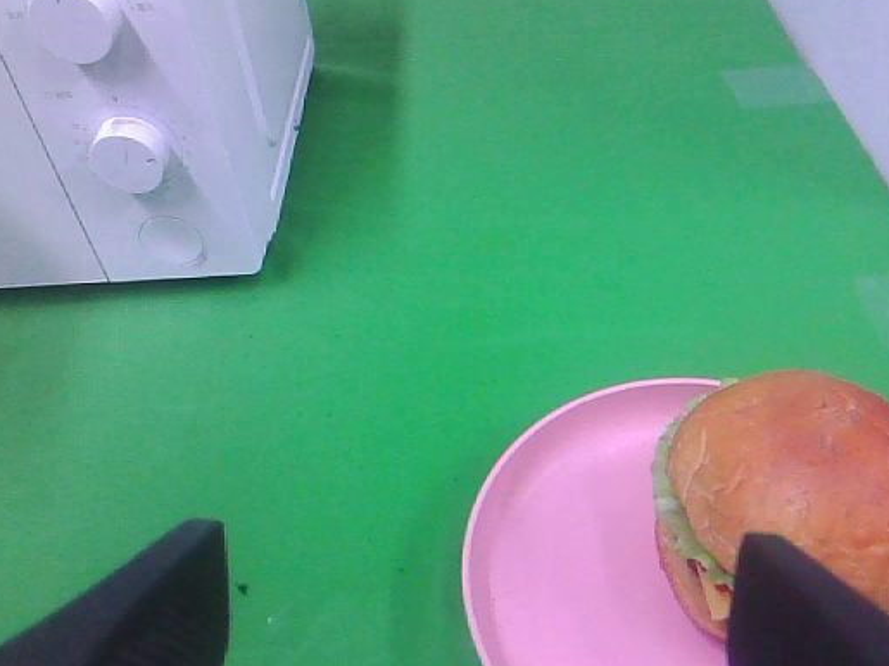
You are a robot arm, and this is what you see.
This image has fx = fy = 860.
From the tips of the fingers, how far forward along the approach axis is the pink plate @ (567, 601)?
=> Around 22.1 centimeters
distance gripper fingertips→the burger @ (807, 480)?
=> Around 22.3 centimeters
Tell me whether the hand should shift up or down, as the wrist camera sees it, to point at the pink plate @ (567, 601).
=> Down
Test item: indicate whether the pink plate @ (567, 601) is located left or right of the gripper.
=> Right
